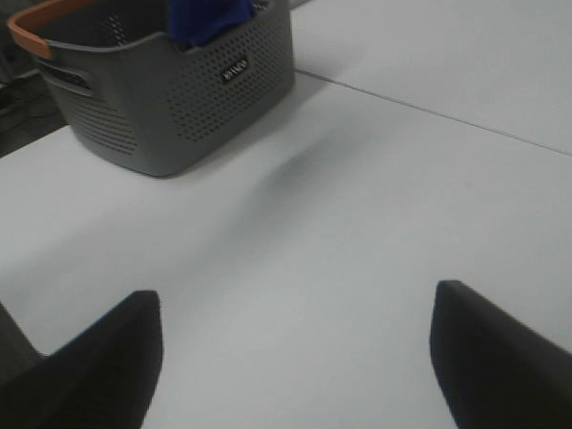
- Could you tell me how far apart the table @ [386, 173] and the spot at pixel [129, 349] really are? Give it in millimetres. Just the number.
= 567
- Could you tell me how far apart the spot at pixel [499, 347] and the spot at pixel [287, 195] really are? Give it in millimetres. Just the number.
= 541
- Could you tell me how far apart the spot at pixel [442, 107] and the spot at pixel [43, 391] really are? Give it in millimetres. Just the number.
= 746
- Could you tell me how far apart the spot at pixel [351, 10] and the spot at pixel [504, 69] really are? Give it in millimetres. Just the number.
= 405
